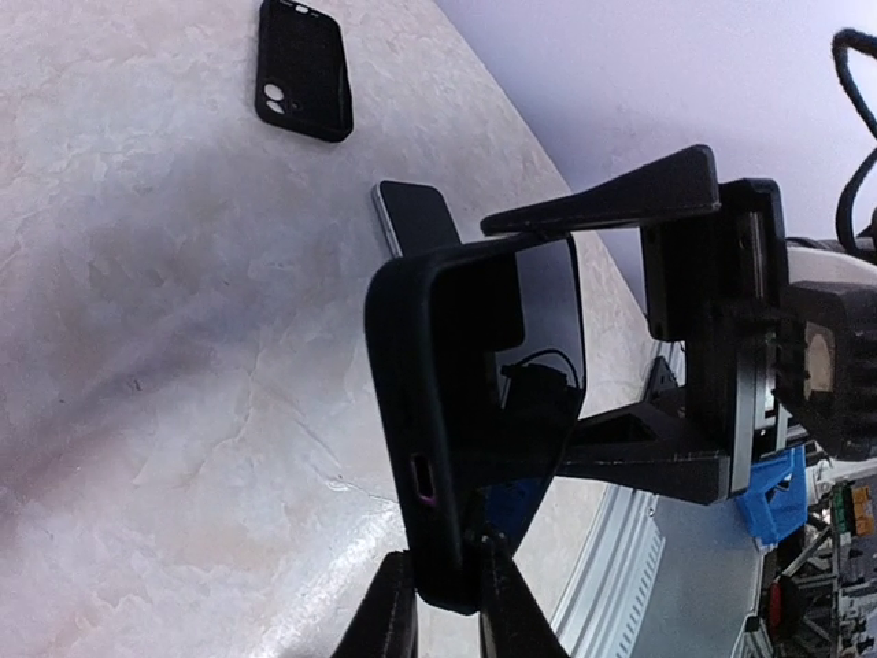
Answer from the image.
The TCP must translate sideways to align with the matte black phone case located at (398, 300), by 0.008 metres left.
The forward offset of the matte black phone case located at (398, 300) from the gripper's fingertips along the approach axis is 0.008 metres.
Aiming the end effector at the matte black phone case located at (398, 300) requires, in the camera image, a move up.
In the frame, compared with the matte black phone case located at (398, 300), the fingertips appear lower.
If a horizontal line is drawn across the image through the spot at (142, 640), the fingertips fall above it.
